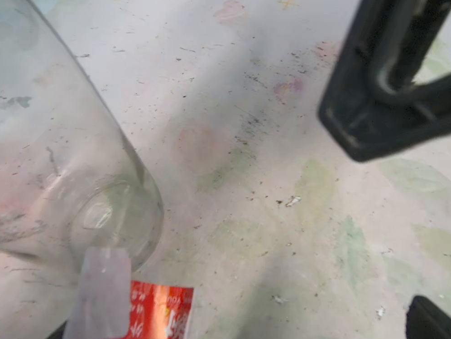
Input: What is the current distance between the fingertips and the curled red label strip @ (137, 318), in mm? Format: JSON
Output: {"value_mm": 35}
